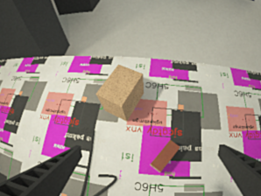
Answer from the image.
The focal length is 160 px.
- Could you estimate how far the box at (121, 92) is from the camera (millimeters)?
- 320 millimeters.
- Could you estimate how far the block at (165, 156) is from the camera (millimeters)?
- 297 millimeters.
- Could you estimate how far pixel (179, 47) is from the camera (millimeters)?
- 1418 millimeters.
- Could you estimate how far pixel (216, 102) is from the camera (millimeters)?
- 376 millimeters.
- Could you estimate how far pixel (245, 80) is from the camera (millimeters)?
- 400 millimeters.
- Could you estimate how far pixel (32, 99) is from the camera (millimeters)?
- 439 millimeters.
